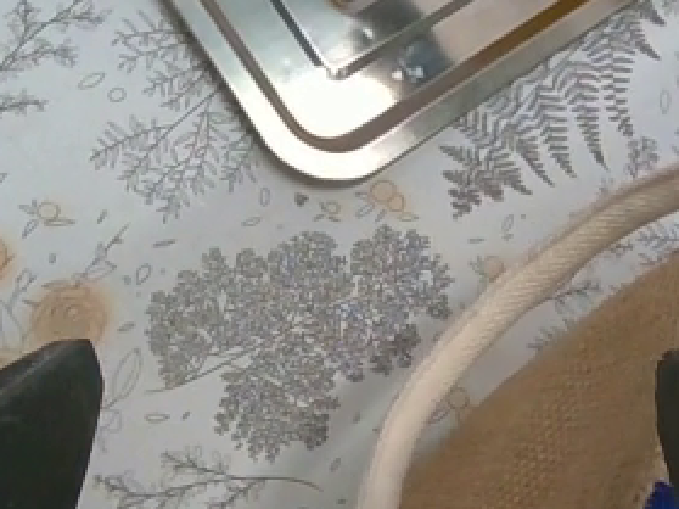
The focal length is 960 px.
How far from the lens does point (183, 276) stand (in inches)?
15.36

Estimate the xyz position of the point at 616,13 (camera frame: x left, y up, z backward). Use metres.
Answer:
(-0.137, 0.119, -0.464)

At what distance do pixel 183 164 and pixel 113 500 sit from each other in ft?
0.446

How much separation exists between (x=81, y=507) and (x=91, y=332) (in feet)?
0.219

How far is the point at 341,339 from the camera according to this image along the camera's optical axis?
40.4 centimetres

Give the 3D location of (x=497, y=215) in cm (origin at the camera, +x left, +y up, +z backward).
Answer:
(-7.2, 1.8, -43.1)

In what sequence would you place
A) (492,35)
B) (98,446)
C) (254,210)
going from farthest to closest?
(492,35)
(254,210)
(98,446)

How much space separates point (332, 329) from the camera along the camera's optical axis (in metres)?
0.403

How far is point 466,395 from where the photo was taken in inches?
16.08

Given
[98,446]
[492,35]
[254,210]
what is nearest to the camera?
[98,446]

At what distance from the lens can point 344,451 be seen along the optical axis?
39.6cm

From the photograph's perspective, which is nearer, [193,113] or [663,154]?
[193,113]

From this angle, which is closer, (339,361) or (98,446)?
(98,446)

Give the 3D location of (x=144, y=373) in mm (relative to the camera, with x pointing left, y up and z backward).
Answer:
(76, -47, -380)

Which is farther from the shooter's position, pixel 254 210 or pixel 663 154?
pixel 663 154

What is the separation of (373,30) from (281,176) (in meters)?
0.080

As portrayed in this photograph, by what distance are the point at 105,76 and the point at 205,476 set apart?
16.6 cm

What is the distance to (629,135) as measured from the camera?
0.456 meters

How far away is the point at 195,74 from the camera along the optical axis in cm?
40.4

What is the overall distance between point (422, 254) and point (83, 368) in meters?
0.280

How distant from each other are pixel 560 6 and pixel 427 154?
104 mm

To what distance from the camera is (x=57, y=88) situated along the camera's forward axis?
1.272 ft

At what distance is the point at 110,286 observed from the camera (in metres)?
0.382
